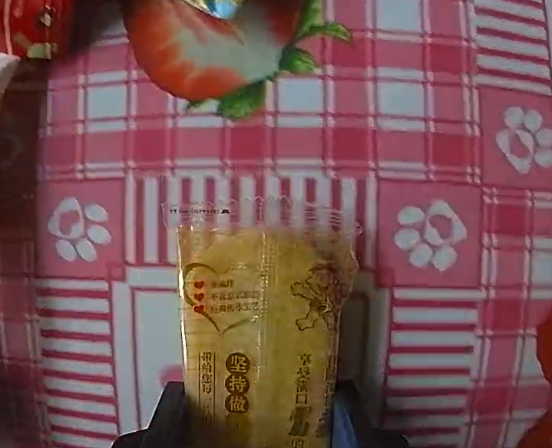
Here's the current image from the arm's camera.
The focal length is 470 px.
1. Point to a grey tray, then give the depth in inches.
no grey tray in this image
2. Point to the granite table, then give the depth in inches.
not in frame
